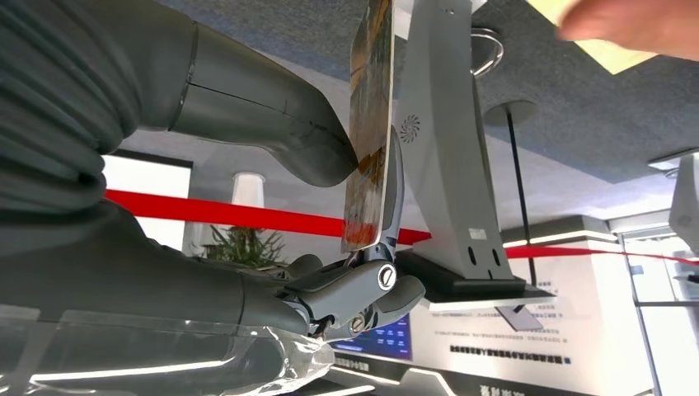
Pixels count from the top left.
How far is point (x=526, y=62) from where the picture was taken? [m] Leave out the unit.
1.706
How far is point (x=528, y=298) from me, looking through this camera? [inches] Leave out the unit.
38.1
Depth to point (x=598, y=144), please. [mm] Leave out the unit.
2698
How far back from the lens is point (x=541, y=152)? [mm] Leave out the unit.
2823
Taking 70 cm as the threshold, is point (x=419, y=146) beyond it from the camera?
Yes
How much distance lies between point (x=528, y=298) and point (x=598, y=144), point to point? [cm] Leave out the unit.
234.8
